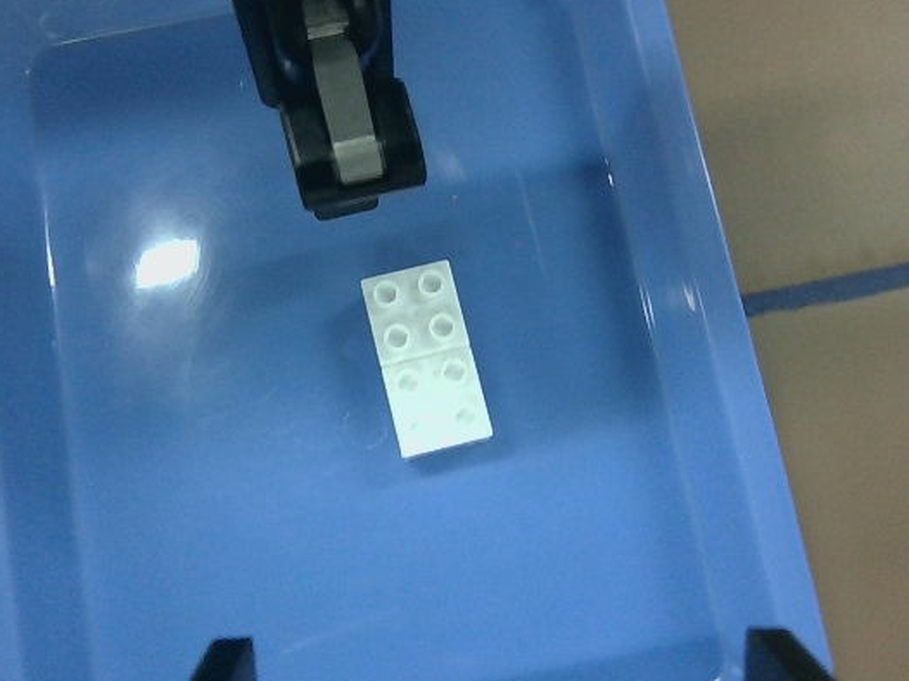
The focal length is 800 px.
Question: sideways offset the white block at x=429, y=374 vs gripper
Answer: 14mm left.

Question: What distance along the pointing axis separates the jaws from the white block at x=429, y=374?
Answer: 118mm.

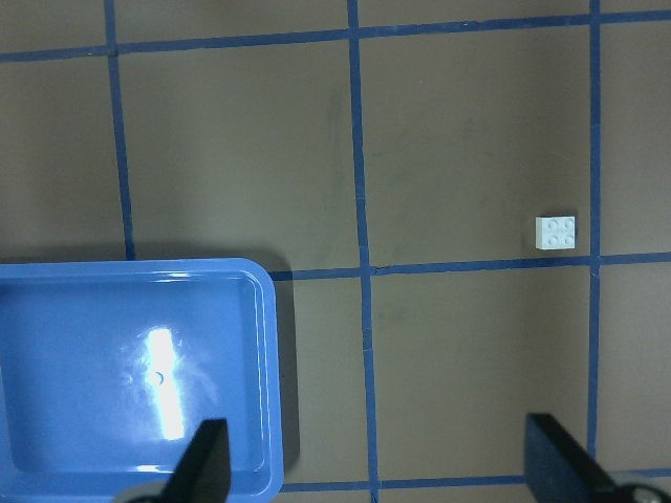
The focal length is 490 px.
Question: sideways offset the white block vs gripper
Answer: 203mm right.

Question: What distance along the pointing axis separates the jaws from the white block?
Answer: 329mm.

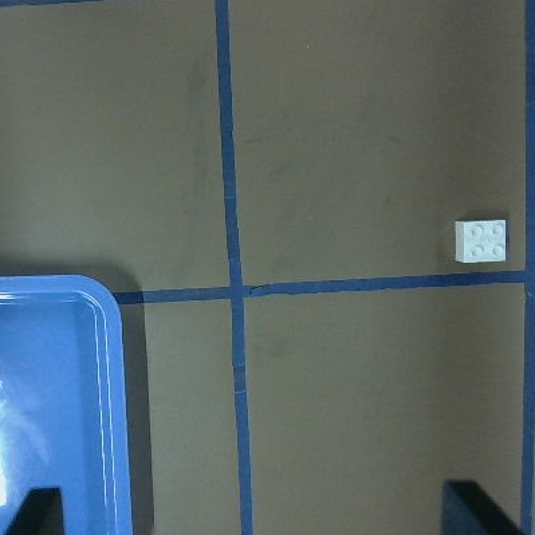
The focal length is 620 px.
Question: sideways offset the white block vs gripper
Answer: 202mm right.

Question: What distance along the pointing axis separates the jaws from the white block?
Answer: 328mm.

